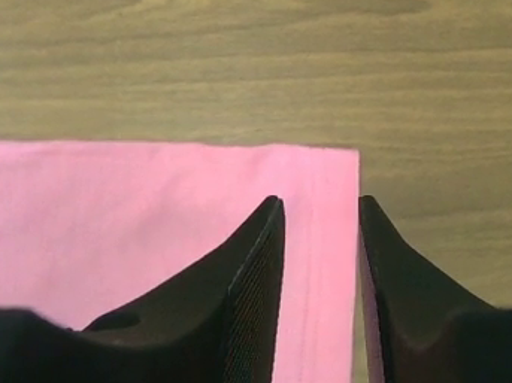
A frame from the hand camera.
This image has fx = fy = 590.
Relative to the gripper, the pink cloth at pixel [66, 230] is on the left.
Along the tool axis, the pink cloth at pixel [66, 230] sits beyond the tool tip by 0.040 meters.
